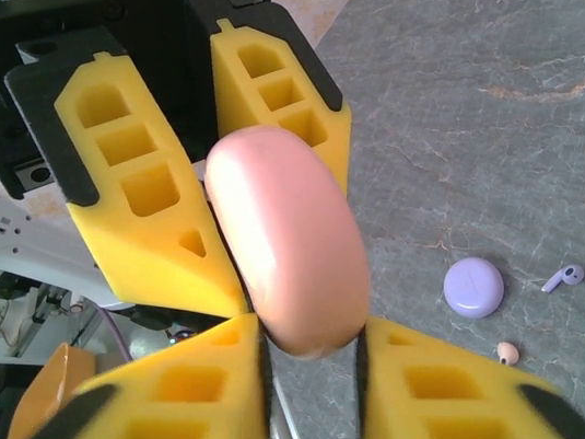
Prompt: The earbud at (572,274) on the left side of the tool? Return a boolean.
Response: false

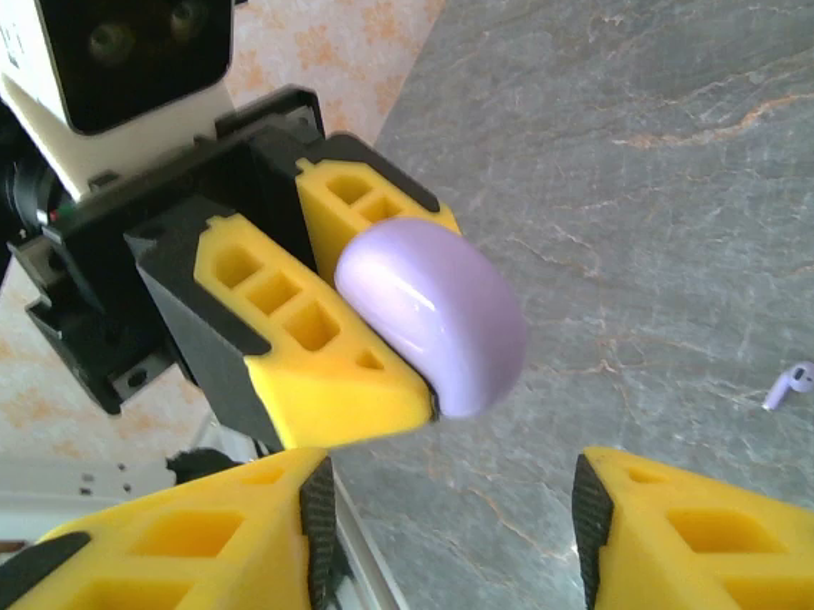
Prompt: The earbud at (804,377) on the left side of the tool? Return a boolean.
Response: false

